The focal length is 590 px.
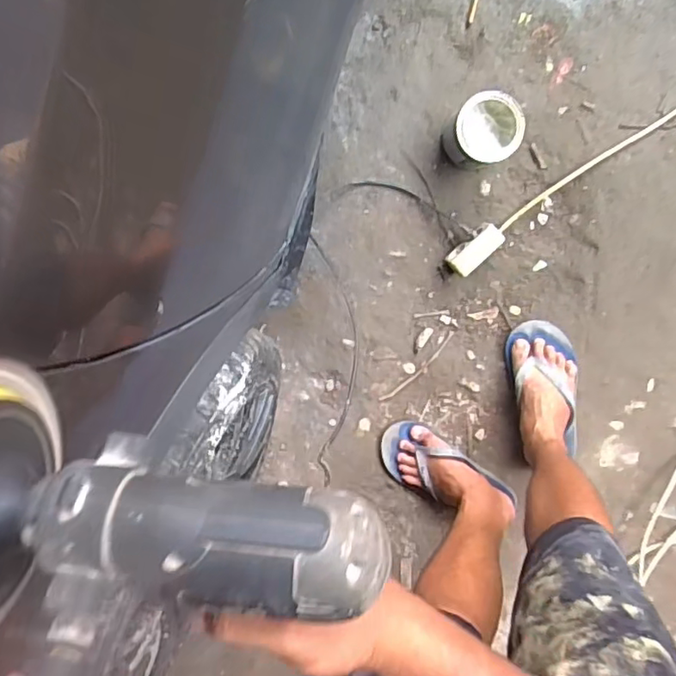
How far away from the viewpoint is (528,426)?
105.4 centimetres

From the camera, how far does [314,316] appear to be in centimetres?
113.8

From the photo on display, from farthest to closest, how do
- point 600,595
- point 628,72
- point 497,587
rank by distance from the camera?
point 628,72, point 497,587, point 600,595

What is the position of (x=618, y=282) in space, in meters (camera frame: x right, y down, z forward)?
(0.512, -0.101, 1.077)

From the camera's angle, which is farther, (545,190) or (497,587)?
(545,190)

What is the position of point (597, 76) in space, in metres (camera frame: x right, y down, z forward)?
(0.456, -0.459, 1.040)

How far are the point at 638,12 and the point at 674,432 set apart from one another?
2.438 feet

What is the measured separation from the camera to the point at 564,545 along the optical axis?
0.697 meters

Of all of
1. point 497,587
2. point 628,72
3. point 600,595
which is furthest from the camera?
point 628,72

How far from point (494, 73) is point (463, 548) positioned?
80.9 centimetres

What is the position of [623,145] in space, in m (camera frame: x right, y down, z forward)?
(0.502, -0.337, 1.036)

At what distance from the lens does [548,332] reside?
1.100m

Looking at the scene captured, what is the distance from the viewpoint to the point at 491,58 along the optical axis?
104.7cm

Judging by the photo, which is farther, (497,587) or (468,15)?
(468,15)

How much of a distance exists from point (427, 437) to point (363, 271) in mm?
344

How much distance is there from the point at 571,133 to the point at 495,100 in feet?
0.534

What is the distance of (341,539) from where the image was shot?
0.272 meters

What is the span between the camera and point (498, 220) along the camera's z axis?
1.111 metres

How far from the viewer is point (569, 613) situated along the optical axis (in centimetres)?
59.5

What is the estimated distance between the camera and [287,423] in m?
1.180

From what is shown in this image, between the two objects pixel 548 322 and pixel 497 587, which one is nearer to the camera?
pixel 497 587

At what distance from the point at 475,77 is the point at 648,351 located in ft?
1.925

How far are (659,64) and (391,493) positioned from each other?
914 millimetres
